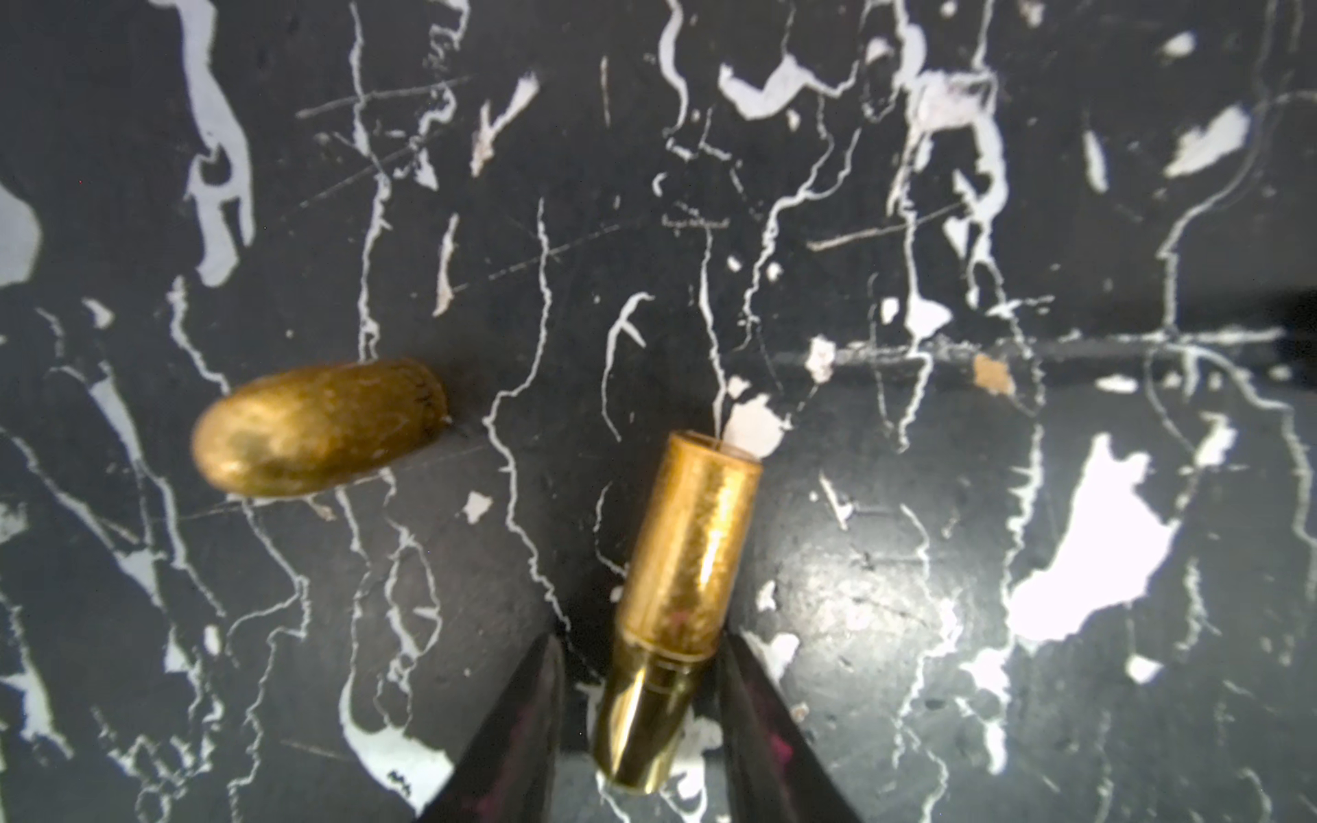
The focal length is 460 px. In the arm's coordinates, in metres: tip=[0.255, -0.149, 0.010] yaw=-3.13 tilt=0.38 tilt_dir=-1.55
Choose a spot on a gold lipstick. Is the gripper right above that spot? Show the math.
Gold lipstick: pixel (678, 605)
Where the gripper would land: (644, 662)
Gap right in the picture ≈ 0.006 m
Gap up in the picture ≈ 0.020 m
Picture right, in the arm's axes = (cos(yaw), sin(yaw)) = (cos(-3.13), sin(-3.13)) = (-1.000, -0.012)
Picture up, in the arm's axes = (-sin(yaw), cos(yaw)) = (0.012, -1.000)
Move = gap right * picture right + gap up * picture up = 0.006 * (-1.000, -0.012) + 0.020 * (0.012, -1.000) = (-0.006, -0.020) m
New position = tip + move = (0.255, -0.149) + (-0.006, -0.020) = (0.249, -0.169) m
Distance to move = sqrt((-0.006)^2 + (-0.020)^2) = 0.021 m
Lined up (within 0.02 m)? 0.021 >= 0.02, so no
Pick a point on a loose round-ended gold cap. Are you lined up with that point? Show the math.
Loose round-ended gold cap: pixel (314, 427)
Where the gripper would land: (644, 662)
Gap right in the picture ≈ -0.044 m
Gap up in the picture ≈ 0.051 m
Picture right, in the arm's axes = (cos(yaw), sin(yaw)) = (cos(-3.13), sin(-3.13)) = (-1.000, -0.012)
Picture up, in the arm's axes = (-sin(yaw), cos(yaw)) = (0.012, -1.000)
Move = gap right * picture right + gap up * picture up = -0.044 * (-1.000, -0.012) + 0.051 * (0.012, -1.000) = (0.045, -0.050) m
New position = tip + move = (0.255, -0.149) + (0.045, -0.050) = (0.300, -0.199) m
Distance to move = sqrt(0.045^2 + (-0.050)^2) = 0.067 m
Lined up (within 0.02 m)? 0.067 >= 0.02, so no
